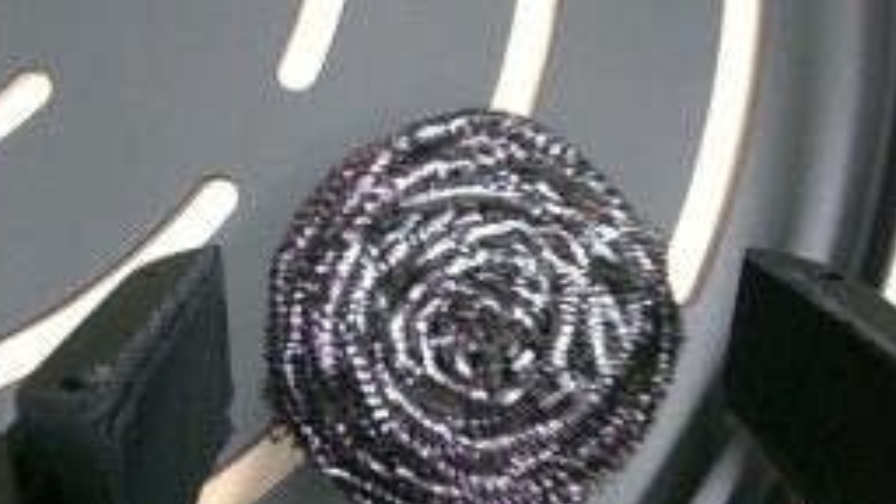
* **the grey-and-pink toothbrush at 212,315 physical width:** not found
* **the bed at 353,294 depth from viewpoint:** not in frame
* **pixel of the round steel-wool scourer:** 474,316
